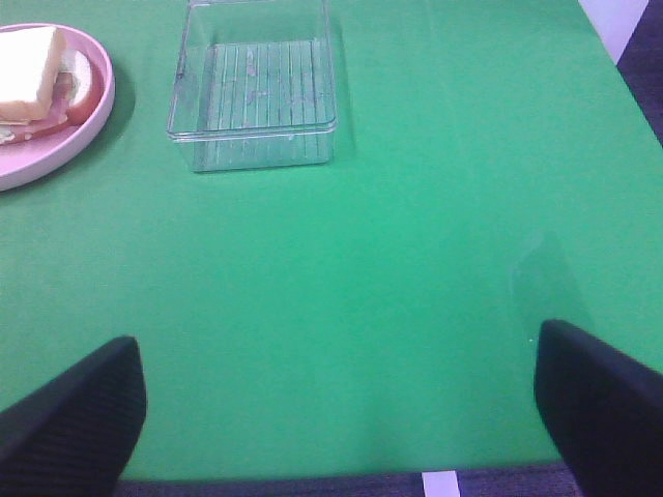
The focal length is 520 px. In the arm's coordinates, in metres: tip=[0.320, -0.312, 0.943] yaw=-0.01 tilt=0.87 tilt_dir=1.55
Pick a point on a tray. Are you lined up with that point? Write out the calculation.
Tray: at (254, 139)
Spot straight below the gripper: (316, 460)
Offset right in the picture ~ -0.052 m
Offset up in the picture ~ 0.230 m
Picture right, in the arm's axes = (cos(yaw), sin(yaw)) = (cos(-0.01), sin(-0.01)) = (1.000, -0.010)
Picture up, in the arm's axes = (-sin(yaw), cos(yaw)) = (0.010, 1.000)
Move = offset right * picture right + offset up * picture up = -0.052 * (1.000, -0.010) + 0.230 * (0.010, 1.000) = (-0.050, 0.231) m
Goal = tip + move = (0.320, -0.312) + (-0.050, 0.231) = (0.270, -0.081) m
Distance to move = sqrt((-0.050)**2 + 0.231**2) = 0.236 m
Lined up (within 0.02 m)? 0.236 >= 0.02, so no
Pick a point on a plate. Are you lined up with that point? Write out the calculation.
Plate: at (95, 115)
Spot straight below the gripper: (316, 460)
Offset right in the picture ~ -0.189 m
Offset up in the picture ~ 0.268 m
Picture right, in the arm's axes = (cos(yaw), sin(yaw)) = (cos(-0.01), sin(-0.01)) = (1.000, -0.010)
Picture up, in the arm's axes = (-sin(yaw), cos(yaw)) = (0.010, 1.000)
Move = offset right * picture right + offset up * picture up = -0.189 * (1.000, -0.010) + 0.268 * (0.010, 1.000) = (-0.186, 0.270) m
Goal = tip + move = (0.320, -0.312) + (-0.186, 0.270) = (0.134, -0.042) m
Distance to move = sqrt((-0.186)**2 + 0.270**2) = 0.328 m
Lined up (within 0.02 m)? 0.328 >= 0.02, so no
